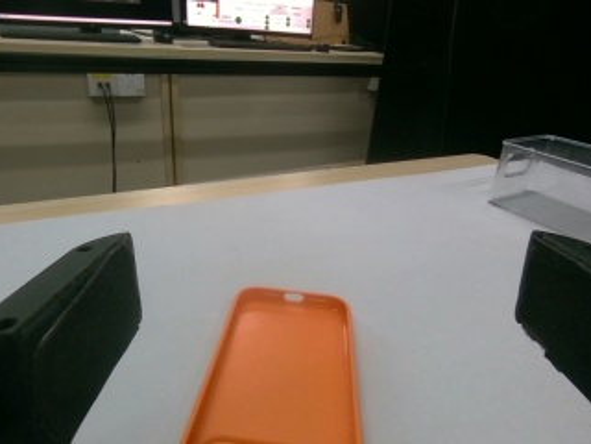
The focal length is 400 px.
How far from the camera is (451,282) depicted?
12.43 inches

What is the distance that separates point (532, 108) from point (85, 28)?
1.61 meters

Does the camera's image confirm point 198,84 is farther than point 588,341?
Yes

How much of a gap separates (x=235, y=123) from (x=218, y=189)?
1.14 m

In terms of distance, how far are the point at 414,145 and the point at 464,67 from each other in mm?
319

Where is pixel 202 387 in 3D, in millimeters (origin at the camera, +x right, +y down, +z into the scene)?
(-46, 82, 197)

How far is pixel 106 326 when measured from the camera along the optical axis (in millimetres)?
75

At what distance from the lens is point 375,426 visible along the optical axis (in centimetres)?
19.6

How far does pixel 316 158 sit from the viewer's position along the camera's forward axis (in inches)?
73.07

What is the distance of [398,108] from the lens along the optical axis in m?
1.49

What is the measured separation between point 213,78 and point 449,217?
49.05 inches

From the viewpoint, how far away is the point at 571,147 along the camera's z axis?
46.6 cm

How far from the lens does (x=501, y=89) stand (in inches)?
52.52

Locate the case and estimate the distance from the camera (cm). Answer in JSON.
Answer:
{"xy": [283, 361], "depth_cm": 22.4}

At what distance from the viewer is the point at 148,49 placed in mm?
1221

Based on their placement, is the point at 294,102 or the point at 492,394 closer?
the point at 492,394

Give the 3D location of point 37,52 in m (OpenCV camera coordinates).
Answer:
(-0.623, -0.408, 0.947)

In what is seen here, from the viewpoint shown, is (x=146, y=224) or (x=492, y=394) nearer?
(x=492, y=394)
